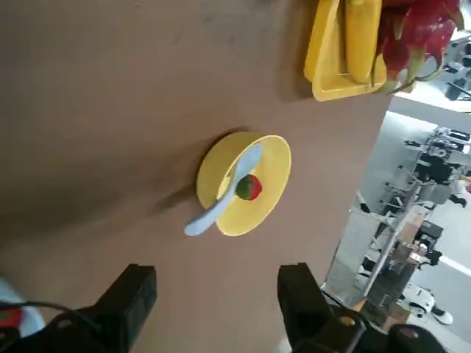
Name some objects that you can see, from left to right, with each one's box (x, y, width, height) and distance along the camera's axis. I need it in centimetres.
1. light blue spoon: [184, 143, 78, 93]; 32.6 cm
2. yellow bowl: [196, 132, 95, 104]; 34.2 cm
3. red strawberry: [236, 174, 26, 27]; 33.2 cm
4. yellow tray: [304, 0, 82, 101]; 38.5 cm
5. yellow corn cob: [345, 0, 36, 83]; 33.5 cm
6. red dragon fruit: [378, 0, 86, 93]; 36.0 cm
7. cardboard box: [381, 303, 29, 29]; 276.0 cm
8. cardboard box: [398, 222, 24, 21]; 238.7 cm

